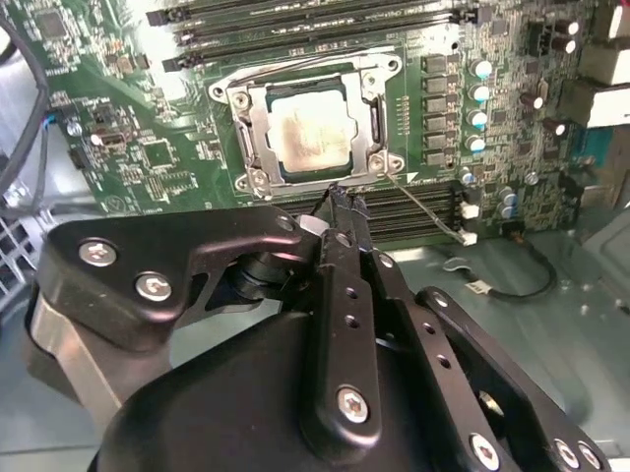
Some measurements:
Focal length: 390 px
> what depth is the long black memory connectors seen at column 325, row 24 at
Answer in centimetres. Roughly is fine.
About 19 cm.
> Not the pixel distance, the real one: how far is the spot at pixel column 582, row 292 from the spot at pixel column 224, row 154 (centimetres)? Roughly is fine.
About 21 cm.
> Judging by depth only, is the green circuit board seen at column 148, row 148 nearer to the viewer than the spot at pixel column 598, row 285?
No.
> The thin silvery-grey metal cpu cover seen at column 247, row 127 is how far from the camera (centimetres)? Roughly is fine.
About 22 cm.
